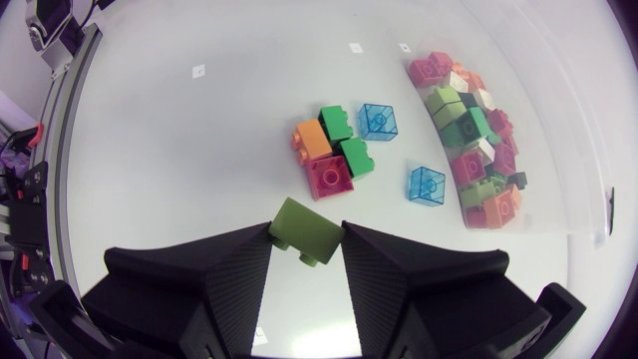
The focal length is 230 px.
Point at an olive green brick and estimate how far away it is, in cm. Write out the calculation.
Position in the image: (308, 228)
Edge pixels: (275, 217), (334, 251)
Span in the image = √((334 − 275)² + (251 − 217)²) = 68 px
Physical span ≈ 3.1 cm
Depth = focal length × physical span ÷ span in the image = 230 × 3.1 ÷ 68 = 10.5 cm
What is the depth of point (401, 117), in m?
0.239
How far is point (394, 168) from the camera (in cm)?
22.0
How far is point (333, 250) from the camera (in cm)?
9.8
